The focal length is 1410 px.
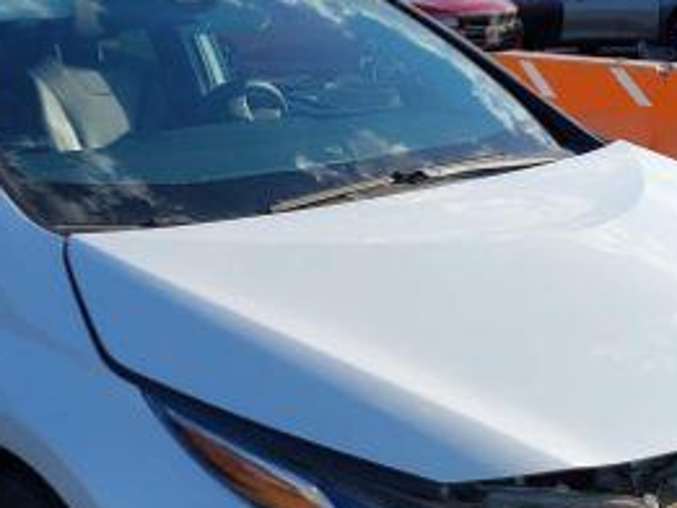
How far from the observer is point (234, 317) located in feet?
8.11

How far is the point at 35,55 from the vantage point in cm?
329

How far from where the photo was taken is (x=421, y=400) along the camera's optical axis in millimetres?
2310

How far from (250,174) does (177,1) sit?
775 millimetres

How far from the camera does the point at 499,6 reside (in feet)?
55.9

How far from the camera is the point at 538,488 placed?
2.30 meters

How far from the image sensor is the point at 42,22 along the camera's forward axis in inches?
134

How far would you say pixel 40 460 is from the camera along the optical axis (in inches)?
98.6

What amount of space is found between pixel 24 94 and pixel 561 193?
1.24 m

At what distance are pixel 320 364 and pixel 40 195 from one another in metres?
0.82

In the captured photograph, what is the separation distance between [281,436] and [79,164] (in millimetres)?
978

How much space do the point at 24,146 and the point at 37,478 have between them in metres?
0.77

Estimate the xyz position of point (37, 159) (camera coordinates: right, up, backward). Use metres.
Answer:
(-0.64, 0.20, -2.99)

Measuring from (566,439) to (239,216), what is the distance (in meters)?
0.95

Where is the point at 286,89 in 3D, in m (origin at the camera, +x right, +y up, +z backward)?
(-0.13, 0.41, -3.58)

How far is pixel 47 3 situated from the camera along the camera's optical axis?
3.47 m

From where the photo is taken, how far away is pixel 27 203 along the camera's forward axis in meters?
2.83

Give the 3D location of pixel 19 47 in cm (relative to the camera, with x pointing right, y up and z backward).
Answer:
(-74, 48, -329)
